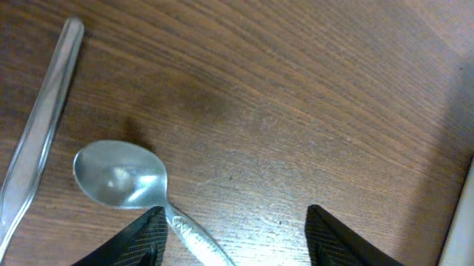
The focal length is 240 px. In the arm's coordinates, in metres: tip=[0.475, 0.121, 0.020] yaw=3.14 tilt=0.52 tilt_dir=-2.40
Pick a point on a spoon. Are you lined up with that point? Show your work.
Spoon: pixel (119, 169)
Spot straight below the gripper: (212, 193)
Gap right in the picture ~ -0.041 m
Gap up in the picture ~ 0.018 m
Picture right, in the arm's axes = (cos(yaw), sin(yaw)) = (cos(3.14), sin(3.14)) = (-1.000, 0.002)
Picture up, in the arm's axes = (-sin(yaw), cos(yaw)) = (-0.002, -1.000)
Move = gap right * picture right + gap up * picture up = -0.041 * (-1.000, 0.002) + 0.018 * (-0.002, -1.000) = (0.041, -0.018) m
Target = tip + move = (0.475, 0.121) + (0.041, -0.018) = (0.516, 0.103) m
Length of the move = sqrt(0.041**2 + (-0.018)**2) = 0.045 m
Lined up (within 0.02 m)? 0.045 >= 0.02, so no
